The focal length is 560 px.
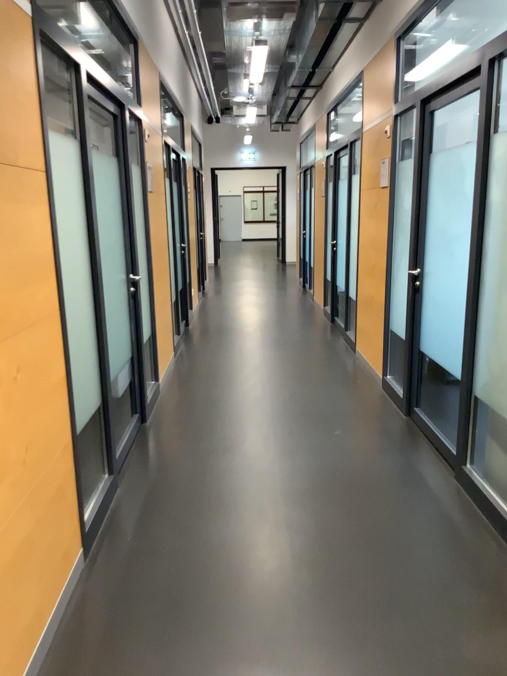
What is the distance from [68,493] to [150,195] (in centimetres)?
254

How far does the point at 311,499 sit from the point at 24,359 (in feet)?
5.39

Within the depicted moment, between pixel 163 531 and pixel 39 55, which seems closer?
pixel 39 55

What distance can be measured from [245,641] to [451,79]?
2782mm

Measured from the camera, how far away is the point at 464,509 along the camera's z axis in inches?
106

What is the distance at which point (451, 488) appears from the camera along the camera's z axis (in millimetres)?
2891

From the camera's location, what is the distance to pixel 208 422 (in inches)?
152

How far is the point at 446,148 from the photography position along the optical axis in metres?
3.08

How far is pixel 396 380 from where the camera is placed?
4.12 meters

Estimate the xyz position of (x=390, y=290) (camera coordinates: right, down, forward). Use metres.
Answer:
(1.04, -0.35, 4.27)

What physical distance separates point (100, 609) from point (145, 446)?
148cm

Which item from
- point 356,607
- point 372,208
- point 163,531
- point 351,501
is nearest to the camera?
point 356,607

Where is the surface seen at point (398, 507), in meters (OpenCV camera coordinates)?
(0.70, 0.83, 2.73)

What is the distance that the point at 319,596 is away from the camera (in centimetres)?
212

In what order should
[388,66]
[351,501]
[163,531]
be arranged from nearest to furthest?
1. [163,531]
2. [351,501]
3. [388,66]

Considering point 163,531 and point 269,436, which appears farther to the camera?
point 269,436

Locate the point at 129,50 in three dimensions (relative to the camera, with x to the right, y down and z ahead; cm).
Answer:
(-85, -195, 381)

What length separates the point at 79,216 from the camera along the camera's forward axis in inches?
95.5

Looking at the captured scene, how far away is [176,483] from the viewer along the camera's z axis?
3.01 metres

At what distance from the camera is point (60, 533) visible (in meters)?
2.08

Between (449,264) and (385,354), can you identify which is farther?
(385,354)

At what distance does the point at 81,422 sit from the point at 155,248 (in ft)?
6.99

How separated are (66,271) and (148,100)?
2425 millimetres
